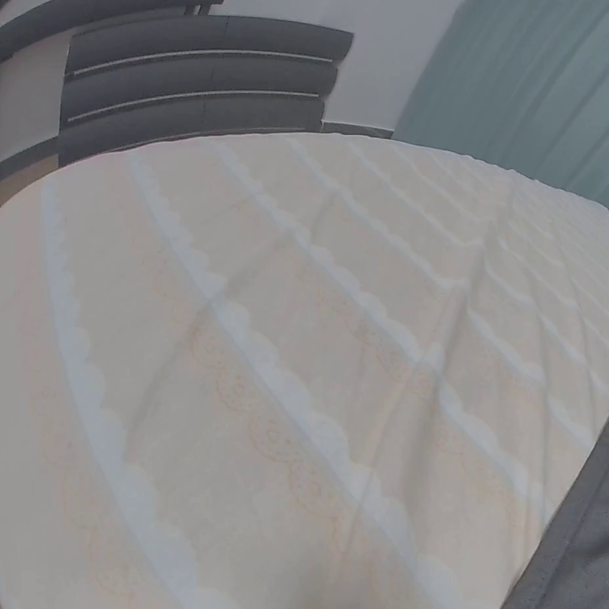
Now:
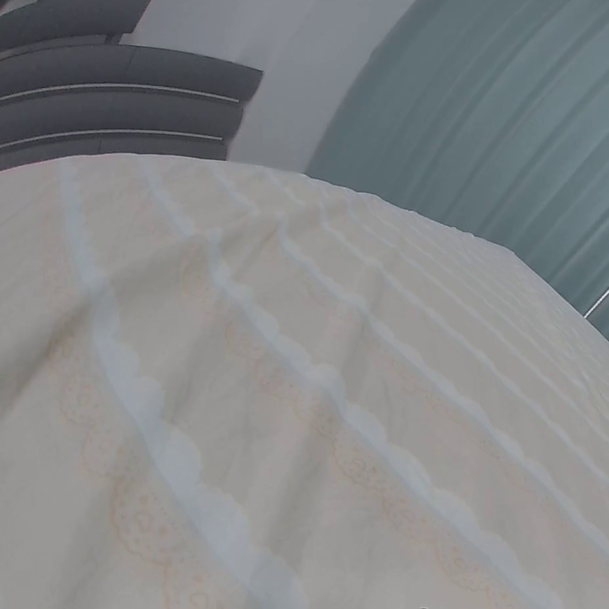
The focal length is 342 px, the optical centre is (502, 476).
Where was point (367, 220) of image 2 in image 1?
[524, 196]
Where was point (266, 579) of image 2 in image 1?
[583, 366]
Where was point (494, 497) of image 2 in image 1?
out of view
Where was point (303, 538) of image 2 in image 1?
[588, 358]
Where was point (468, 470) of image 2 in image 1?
out of view
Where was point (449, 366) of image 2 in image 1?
[605, 304]
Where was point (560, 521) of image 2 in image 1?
out of view
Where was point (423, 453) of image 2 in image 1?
out of view
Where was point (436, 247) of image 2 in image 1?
[565, 215]
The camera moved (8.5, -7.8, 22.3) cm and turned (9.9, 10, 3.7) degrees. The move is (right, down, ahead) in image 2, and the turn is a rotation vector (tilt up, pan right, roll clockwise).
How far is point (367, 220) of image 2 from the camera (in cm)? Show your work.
Match in image 1: (524, 196)
Lens distortion: too large to triangulate
Estimated depth ≈ 34.7 cm
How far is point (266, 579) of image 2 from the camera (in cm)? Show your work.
Match in image 1: (583, 366)
Lens distortion: too large to triangulate
Estimated depth ≈ 8.7 cm
